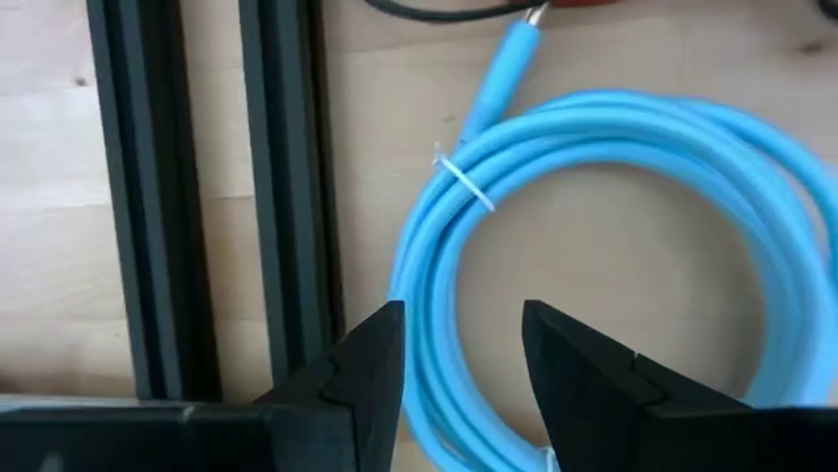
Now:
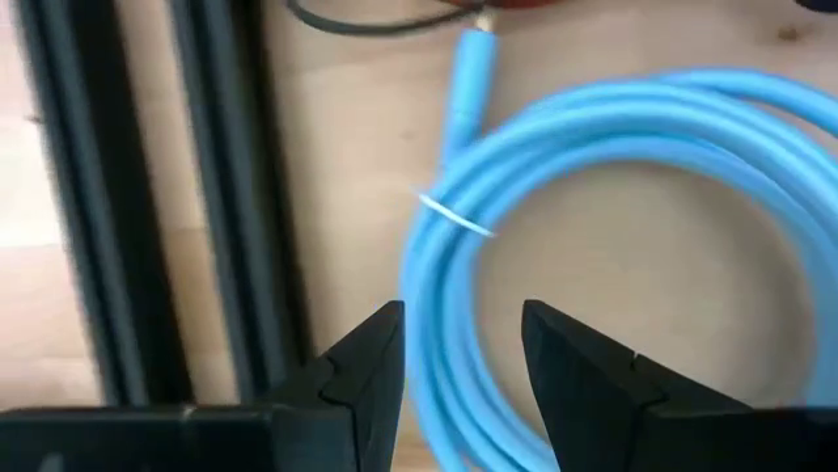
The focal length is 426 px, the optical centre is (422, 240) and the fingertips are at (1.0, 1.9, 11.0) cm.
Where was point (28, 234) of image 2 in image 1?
[68, 194]
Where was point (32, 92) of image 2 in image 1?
[89, 56]
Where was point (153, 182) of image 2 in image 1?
[202, 152]
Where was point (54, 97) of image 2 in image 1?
[112, 64]
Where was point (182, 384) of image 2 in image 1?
[210, 352]
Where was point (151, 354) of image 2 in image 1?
[184, 319]
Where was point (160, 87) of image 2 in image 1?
[221, 60]
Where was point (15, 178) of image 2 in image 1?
[61, 142]
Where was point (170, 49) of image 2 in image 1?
[237, 24]
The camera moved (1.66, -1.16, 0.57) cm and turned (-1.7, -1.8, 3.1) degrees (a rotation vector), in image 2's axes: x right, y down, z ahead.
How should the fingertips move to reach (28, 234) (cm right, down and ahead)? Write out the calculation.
In image 1: (68, 194)
Lens distortion: small
With the camera's turn undone = (68, 194) rotated by (1.7, 1.8, -3.1) degrees = (87, 201)
Disparity in x = 87 - 28 = 59 px
Pixels from centre = 87 - 422 = -335 px
Depth = (focal length * move right - pixels from centre * move ahead) / disparity = (426 * 1.66 - (-335) * 0.57) / 59 = (707.16 - (-190.95)) / 59 = 898.11 / 59 = 15.2 cm
Right of the camera ≈ -14.3 cm
Down from the camera ≈ -0.2 cm
From the fingertips = (right, down, depth) - fingertips = (-14.3, -0.2, 15.2) - (1.0, 1.9, 11.0) = (-15.3, -2.1, 4.2) cm
Is that point where the fingertips would close? no
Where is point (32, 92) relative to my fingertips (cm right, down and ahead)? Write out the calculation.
In image 1: (89, 56)
Lens distortion: small
With the camera's turn undone = (89, 56) rotated by (1.7, 1.8, -3.1) degrees = (96, 63)
Disparity in x = 96 - 32 = 64 px
Pixels from centre = 96 - 422 = -326 px
Depth = (focal length * move right - pixels from centre * move ahead) / disparity = (426 * 1.66 - (-326) * 0.57) / 64 = (707.16 - (-185.82)) / 64 = 892.98 / 64 = 14.0 cm
Right of the camera ≈ -13.0 cm
Down from the camera ≈ -4.9 cm
From the fingertips = (right, down, depth) - fingertips = (-13.0, -4.9, 14.0) - (1.0, 1.9, 11.0) = (-14.0, -6.8, 3.0) cm
Is that point where the fingertips would close? no
